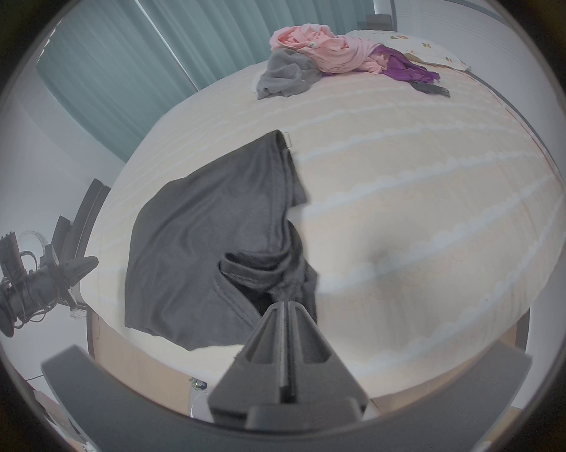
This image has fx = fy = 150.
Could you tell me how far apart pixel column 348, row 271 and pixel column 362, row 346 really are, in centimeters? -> 6.2 cm
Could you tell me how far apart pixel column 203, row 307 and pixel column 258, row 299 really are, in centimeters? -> 5.3 cm
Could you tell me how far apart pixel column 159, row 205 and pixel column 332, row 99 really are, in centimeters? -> 35.4 cm
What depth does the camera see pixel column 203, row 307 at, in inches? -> 4.6 in
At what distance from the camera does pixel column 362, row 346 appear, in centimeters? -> 9.1 cm
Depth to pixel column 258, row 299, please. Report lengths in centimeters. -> 11.3 cm
